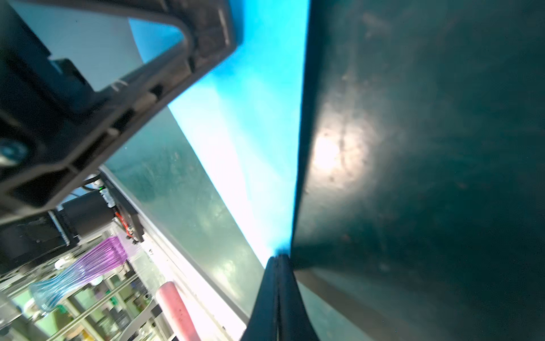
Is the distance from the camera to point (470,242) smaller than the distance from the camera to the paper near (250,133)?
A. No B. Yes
B
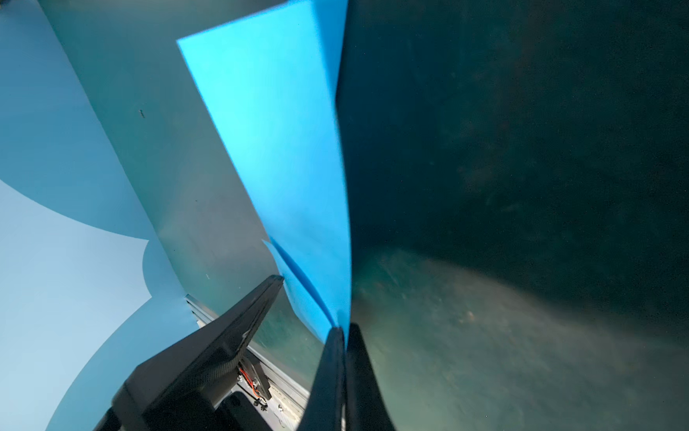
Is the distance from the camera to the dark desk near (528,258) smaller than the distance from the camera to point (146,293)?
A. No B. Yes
B
